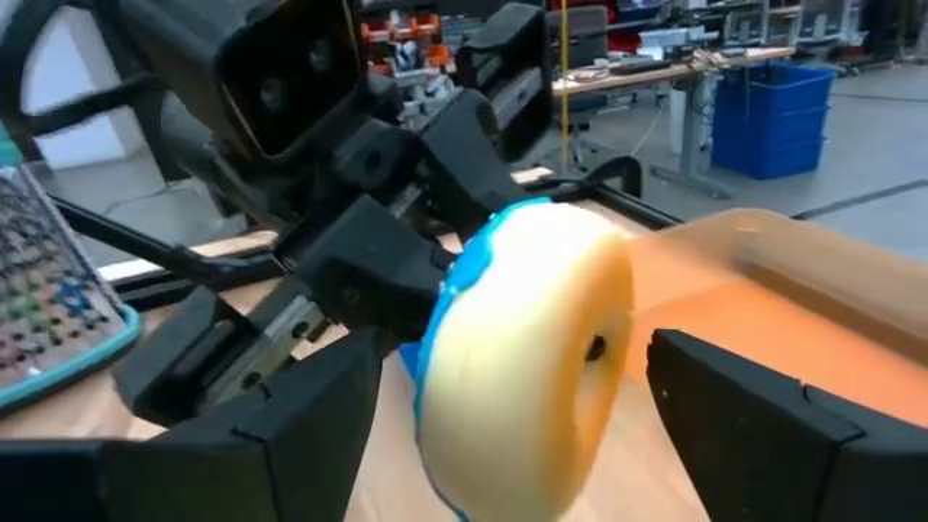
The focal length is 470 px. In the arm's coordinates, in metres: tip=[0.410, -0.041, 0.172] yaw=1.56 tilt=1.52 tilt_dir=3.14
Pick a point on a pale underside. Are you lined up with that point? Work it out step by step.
Pale underside: at (529, 348)
Going straight down, the gripper lands at: (511, 343)
Gap right in the picture ≈ 0.002 m
Gap up in the picture ≈ -0.024 m
Picture right, in the arm's axes = (cos(yaw), sin(yaw)) = (cos(1.56), sin(1.56)) = (0.011, 1.000)
Picture up, in the arm's axes = (-sin(yaw), cos(yaw)) = (-1.000, 0.011)
Move = gap right × picture right + gap up × picture up = 0.002 × (0.011, 1.000) + (-0.024) × (-1.000, 0.011) = (0.024, 0.002) m
New position = tip + move = (0.410, -0.041) + (0.024, 0.002) = (0.434, -0.039) m
Length of the move = √(0.024² + 0.002²) = 0.024 m
Lined up (within 0.02 m)? 0.024 ≥ 0.02, so no
